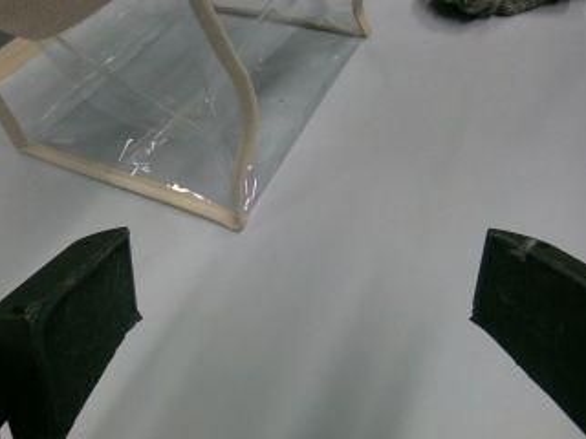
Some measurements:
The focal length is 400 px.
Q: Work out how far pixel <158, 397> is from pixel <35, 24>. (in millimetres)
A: 186
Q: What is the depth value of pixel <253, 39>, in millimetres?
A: 383
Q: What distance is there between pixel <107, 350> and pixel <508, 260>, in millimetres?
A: 86
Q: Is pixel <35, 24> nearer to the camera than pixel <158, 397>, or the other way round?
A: pixel <35, 24>
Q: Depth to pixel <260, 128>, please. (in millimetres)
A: 313
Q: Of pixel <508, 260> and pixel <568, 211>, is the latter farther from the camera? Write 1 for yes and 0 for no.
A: 1
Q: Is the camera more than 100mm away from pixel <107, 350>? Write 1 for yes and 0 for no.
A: 0
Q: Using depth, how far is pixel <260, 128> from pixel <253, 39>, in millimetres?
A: 125
